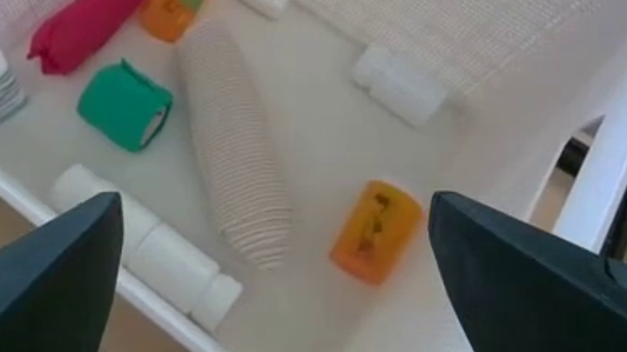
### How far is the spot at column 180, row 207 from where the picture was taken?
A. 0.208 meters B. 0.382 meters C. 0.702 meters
B. 0.382 meters

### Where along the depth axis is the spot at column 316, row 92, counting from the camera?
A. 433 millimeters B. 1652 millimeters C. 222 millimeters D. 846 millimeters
A. 433 millimeters

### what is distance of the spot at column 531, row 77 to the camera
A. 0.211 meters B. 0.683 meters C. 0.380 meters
C. 0.380 meters

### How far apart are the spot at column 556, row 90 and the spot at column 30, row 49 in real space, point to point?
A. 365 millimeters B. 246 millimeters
A. 365 millimeters

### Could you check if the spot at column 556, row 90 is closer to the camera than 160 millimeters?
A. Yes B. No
B. No

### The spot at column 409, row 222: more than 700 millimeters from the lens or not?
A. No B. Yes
A. No

